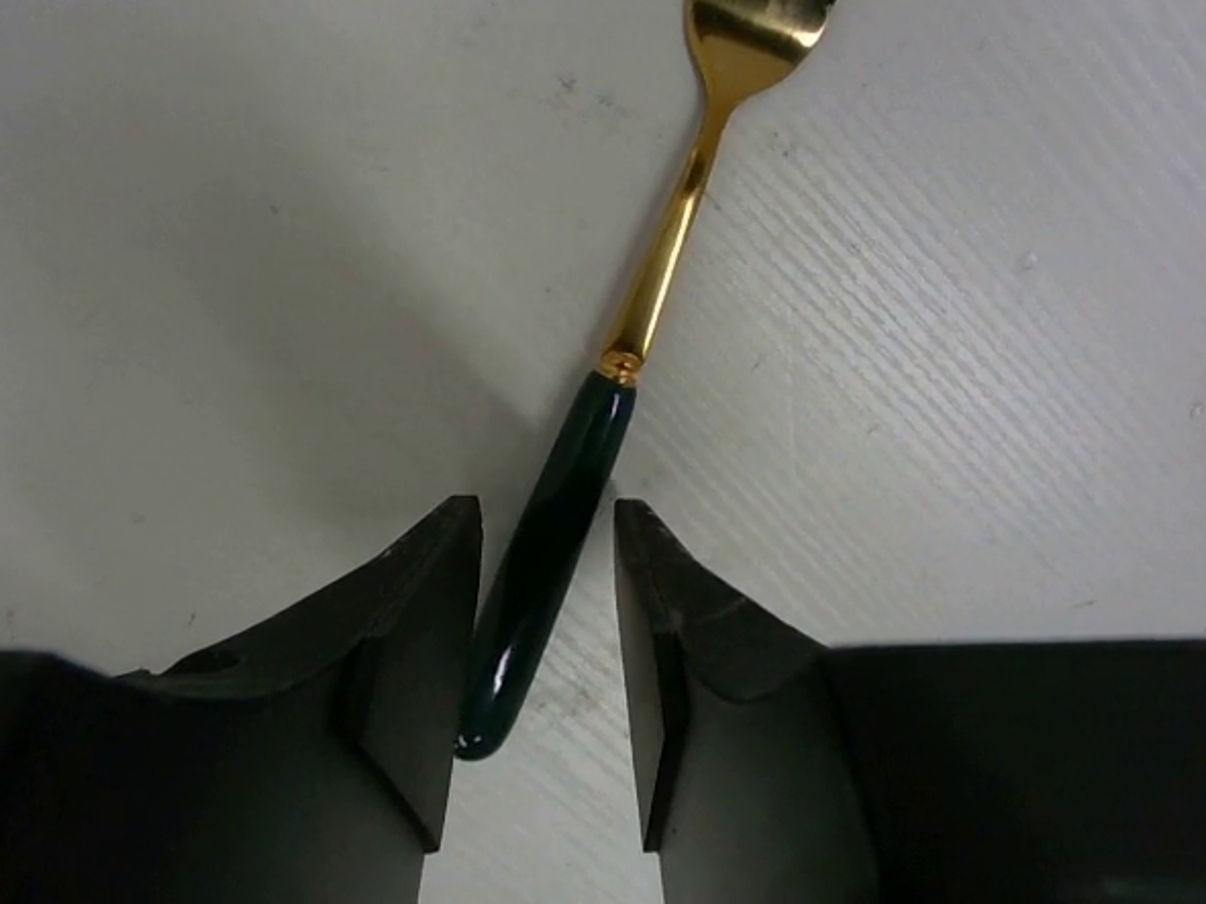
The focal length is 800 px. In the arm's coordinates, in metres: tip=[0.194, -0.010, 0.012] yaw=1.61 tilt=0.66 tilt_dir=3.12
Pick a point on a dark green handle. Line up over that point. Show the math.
Dark green handle: at (535, 572)
Spot straight below the gripper: (557, 512)
Gap right in the picture ≈ -0.004 m
Gap up in the picture ≈ -0.012 m
Picture right, in the arm's axes = (cos(yaw), sin(yaw)) = (cos(1.61), sin(1.61)) = (-0.039, 0.999)
Picture up, in the arm's axes = (-sin(yaw), cos(yaw)) = (-0.999, -0.039)
Move = gap right * picture right + gap up * picture up = -0.004 * (-0.039, 0.999) + (-0.012) * (-0.999, -0.039) = (0.012, -0.004) m
Goal = tip + move = (0.194, -0.010) + (0.012, -0.004) = (0.206, -0.014) m
Distance to move = sqrt(0.012^2 + (-0.004)^2) = 0.013 m
Already lined up (within 0.02 m)? 0.013 < 0.02, so yes
